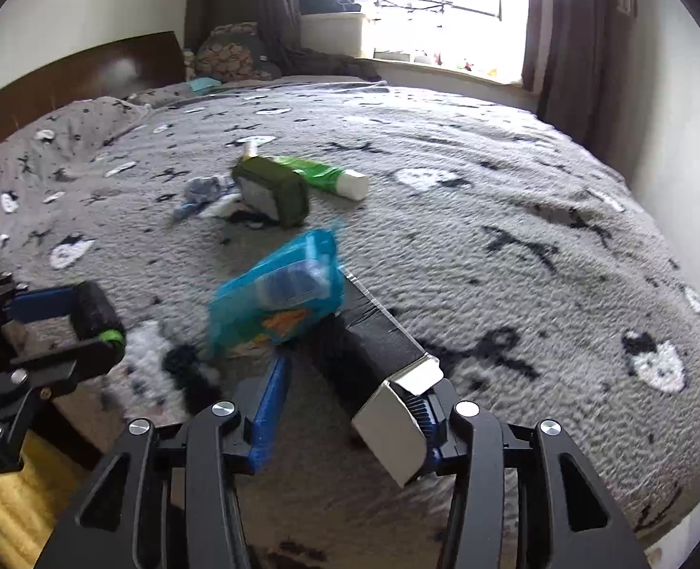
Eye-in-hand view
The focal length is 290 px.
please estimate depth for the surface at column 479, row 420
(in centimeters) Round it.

7

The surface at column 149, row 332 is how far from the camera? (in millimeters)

158

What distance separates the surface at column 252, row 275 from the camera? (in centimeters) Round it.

13

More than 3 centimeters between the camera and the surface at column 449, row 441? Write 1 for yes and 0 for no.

1

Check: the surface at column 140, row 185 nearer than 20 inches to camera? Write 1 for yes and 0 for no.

1

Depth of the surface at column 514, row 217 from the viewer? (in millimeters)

270

